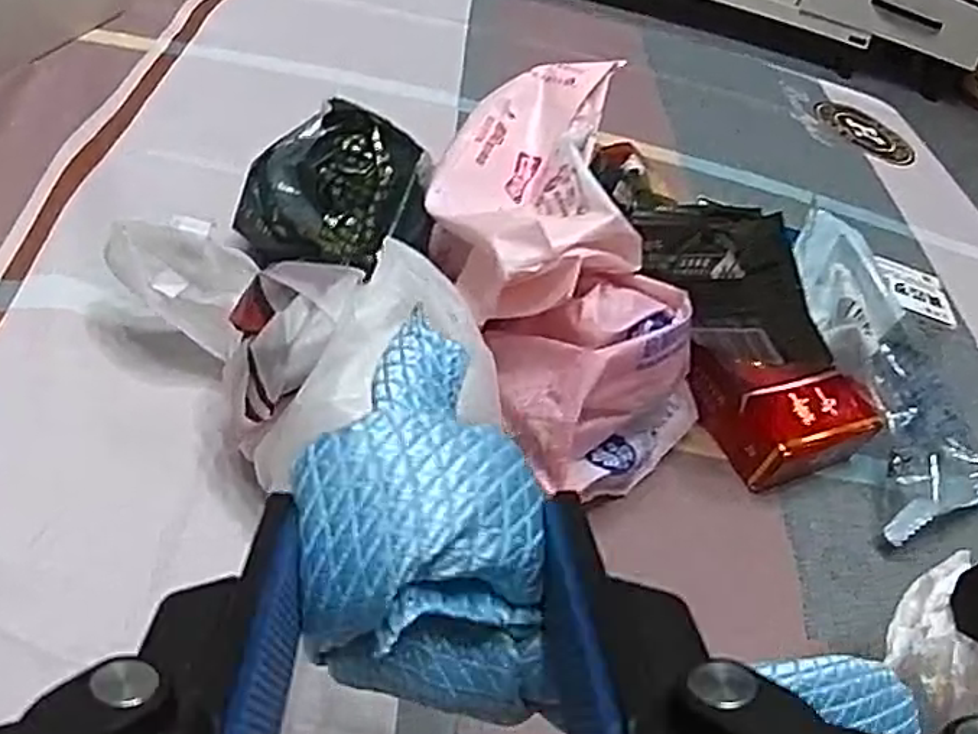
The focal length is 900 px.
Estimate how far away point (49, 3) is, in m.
0.402
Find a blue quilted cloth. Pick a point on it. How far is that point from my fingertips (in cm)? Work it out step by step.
Where the fingertips would meet: pixel (416, 533), depth ≈ 13.1 cm
Blue quilted cloth: pixel (419, 513), depth ≈ 11.3 cm
Forward = object depth - fingertip depth = 11.3 - 13.1 = -1.8 cm
Right of the fingertips ≈ 0.0 cm
Down from the fingertips ≈ -0.7 cm
Total distance = sqrt(forward^2 + right^2 + down^2) = sqrt((-1.8)^2 + 0.0^2 + (-0.7)^2) = 1.9 cm
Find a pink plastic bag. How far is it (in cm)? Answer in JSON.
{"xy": [523, 213], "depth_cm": 24.1}
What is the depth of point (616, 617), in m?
0.089
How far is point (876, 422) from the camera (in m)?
0.291
